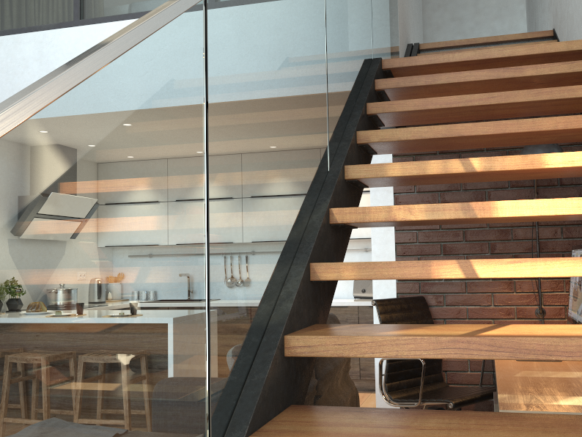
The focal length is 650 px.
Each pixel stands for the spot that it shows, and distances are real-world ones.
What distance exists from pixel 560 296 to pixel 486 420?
9.46 feet

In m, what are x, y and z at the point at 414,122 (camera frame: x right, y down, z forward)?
(0.58, -0.45, 3.02)

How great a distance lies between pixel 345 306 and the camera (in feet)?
20.4

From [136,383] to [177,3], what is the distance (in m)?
0.66

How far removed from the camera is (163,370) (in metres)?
1.08

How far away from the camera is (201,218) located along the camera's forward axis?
4.10 feet

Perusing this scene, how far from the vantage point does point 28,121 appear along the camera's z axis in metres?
0.79

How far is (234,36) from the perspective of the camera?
4.79 ft

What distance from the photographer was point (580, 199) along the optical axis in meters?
1.86

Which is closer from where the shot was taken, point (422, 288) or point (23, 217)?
point (23, 217)

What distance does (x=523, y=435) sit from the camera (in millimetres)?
1267

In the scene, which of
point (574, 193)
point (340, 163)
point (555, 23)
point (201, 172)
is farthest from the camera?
point (555, 23)

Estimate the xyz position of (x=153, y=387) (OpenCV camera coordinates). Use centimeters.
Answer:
(-22, 27, 105)

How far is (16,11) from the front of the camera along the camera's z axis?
535cm

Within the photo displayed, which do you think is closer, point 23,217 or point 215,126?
point 23,217

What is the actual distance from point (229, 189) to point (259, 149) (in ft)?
0.75

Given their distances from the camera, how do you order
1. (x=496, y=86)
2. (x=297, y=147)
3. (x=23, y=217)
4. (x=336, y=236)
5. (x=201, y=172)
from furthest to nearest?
(x=496, y=86) → (x=336, y=236) → (x=297, y=147) → (x=201, y=172) → (x=23, y=217)

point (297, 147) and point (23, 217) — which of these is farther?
point (297, 147)

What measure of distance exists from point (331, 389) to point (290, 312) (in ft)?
3.72

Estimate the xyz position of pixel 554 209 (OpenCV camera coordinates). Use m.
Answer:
(0.77, -0.03, 1.88)

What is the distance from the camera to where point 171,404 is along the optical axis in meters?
1.11

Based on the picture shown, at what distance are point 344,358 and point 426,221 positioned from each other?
0.99m

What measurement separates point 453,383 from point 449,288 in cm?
61
